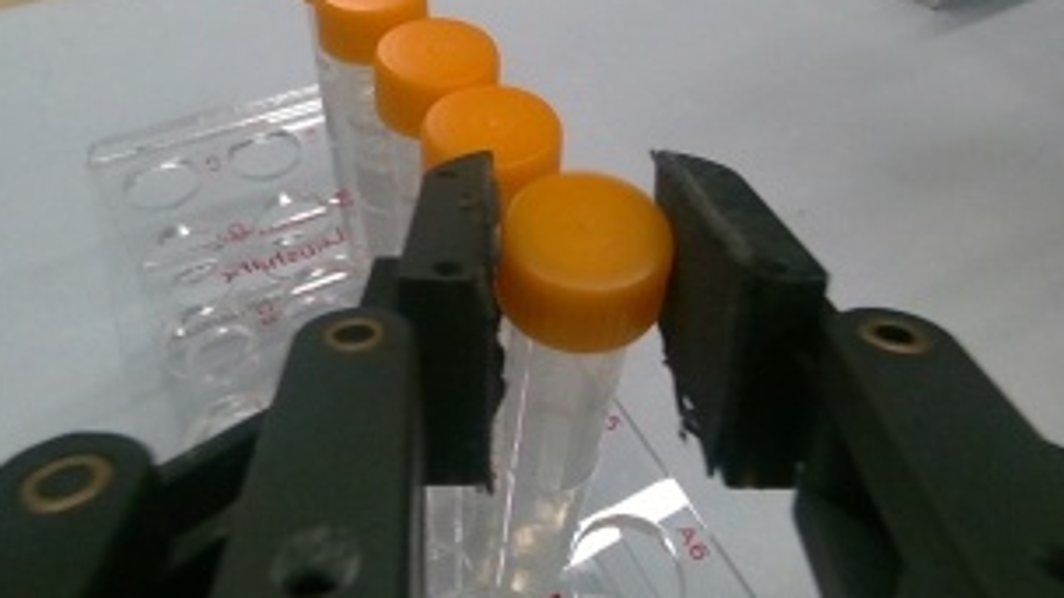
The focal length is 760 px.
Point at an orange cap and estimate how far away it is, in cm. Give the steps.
Position in the image: (586, 232)
Edges: (584, 173), (584, 351)
Span in the image = 351 − 173 = 178 px
Actual span ≈ 2.1 cm
Distance from the camera = focal length × actual span ÷ span in the image = 760 × 2.1 ÷ 178 = 9.0 cm
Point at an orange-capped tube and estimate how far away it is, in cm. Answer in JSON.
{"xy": [498, 120], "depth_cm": 9.9}
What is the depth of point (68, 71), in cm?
32.2
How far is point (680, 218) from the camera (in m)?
0.08
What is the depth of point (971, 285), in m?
0.25
